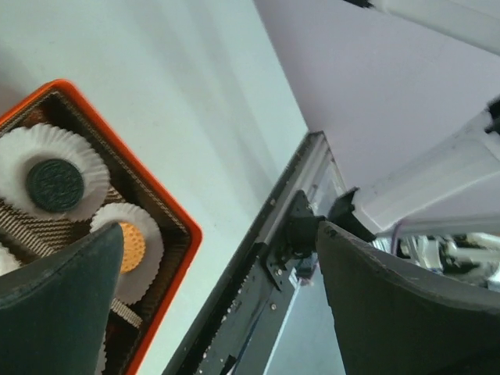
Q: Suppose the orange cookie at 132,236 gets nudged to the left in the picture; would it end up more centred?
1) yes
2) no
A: 2) no
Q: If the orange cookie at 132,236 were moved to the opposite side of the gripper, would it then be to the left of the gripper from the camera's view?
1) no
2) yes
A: 1) no
